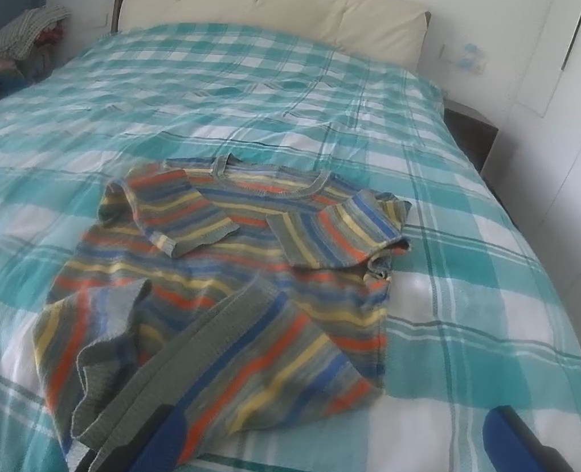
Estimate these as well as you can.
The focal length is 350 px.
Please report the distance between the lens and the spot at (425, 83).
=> 1440 millimeters
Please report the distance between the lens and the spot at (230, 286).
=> 336 millimeters
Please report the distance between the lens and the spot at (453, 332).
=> 321 millimeters
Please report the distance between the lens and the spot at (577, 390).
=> 270 millimeters
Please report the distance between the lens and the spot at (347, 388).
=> 241 millimeters
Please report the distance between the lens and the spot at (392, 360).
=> 292 millimeters
